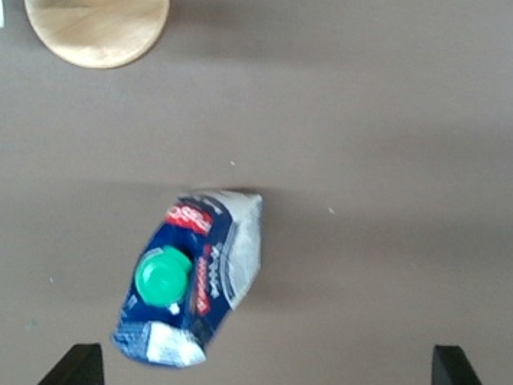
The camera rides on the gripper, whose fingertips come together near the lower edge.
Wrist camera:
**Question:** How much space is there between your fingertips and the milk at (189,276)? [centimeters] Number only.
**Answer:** 18.5

